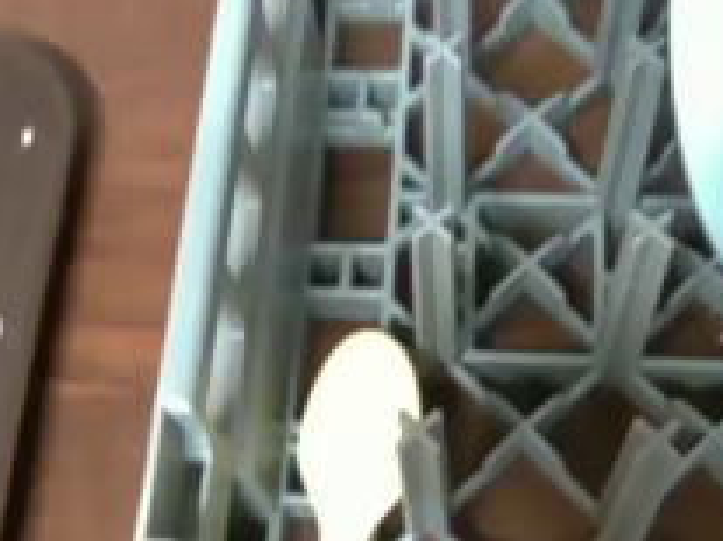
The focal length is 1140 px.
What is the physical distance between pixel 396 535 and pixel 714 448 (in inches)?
3.70

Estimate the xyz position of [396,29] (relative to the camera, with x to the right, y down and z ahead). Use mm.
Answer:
(12, -84, 410)

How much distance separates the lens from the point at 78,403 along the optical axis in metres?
0.37

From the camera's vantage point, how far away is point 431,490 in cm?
27.1

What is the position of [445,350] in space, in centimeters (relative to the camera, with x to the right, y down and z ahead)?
(2.5, 2.4, 33.1)

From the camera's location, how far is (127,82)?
1.398 feet

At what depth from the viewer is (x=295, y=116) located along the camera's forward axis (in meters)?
0.35

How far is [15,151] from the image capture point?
1.349 ft

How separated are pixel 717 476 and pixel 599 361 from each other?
0.162 feet

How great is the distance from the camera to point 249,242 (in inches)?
11.75

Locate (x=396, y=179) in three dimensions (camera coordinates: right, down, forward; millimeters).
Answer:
(11, -29, 373)

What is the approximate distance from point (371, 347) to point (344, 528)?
0.167 feet

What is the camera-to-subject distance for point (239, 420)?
289 millimetres

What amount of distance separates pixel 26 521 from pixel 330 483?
0.349 feet

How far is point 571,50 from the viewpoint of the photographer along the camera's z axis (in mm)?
398

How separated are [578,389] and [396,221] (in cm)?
8.0

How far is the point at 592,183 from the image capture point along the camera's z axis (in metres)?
0.36

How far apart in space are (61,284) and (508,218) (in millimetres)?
152
